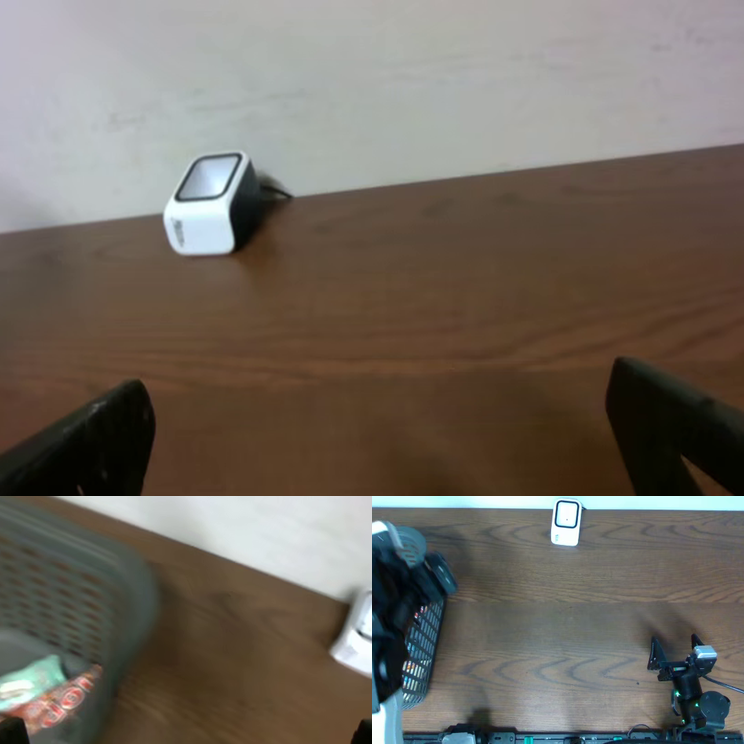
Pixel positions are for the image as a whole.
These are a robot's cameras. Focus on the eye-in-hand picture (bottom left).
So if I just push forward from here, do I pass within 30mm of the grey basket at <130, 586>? No.
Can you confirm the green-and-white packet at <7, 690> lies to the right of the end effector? No.
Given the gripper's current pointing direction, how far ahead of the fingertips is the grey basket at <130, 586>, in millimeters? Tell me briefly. About 217mm along the axis.
